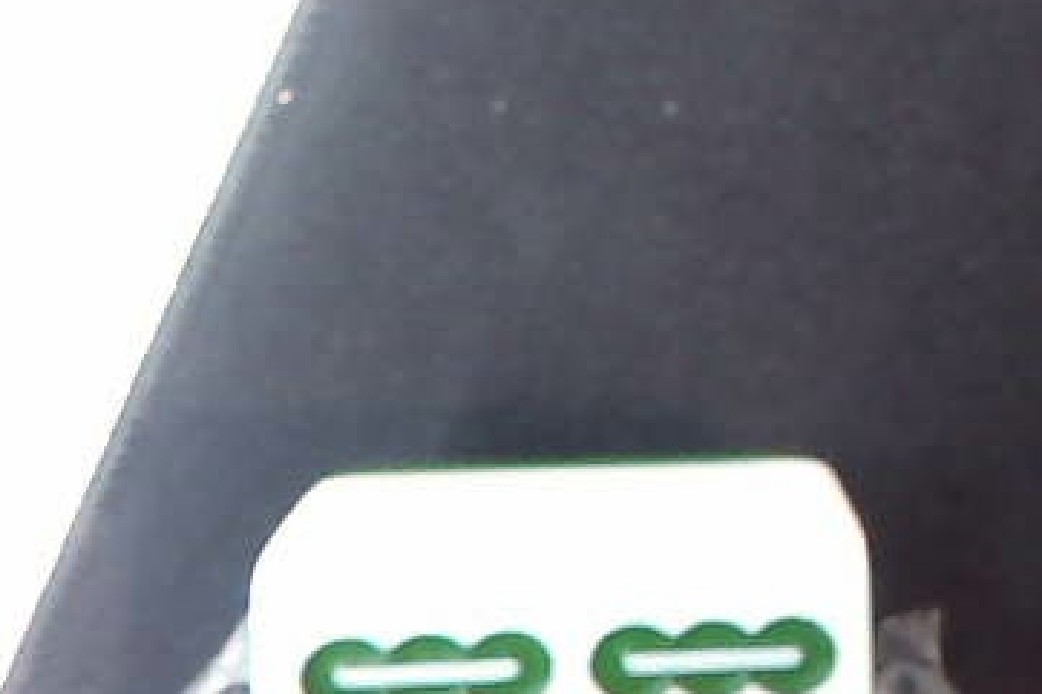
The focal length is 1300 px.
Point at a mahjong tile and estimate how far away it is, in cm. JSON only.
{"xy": [559, 678], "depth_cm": 9.0}
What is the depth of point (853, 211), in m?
0.108
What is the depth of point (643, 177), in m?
0.111
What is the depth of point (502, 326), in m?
0.115
